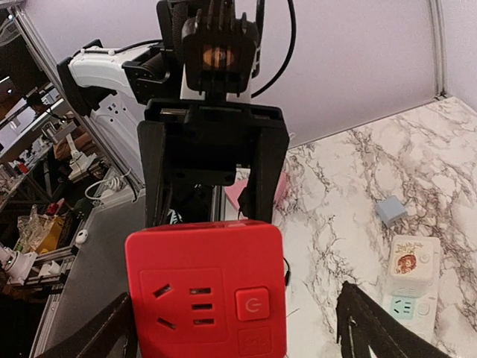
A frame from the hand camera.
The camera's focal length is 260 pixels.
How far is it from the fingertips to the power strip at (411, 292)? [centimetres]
28.5 cm.
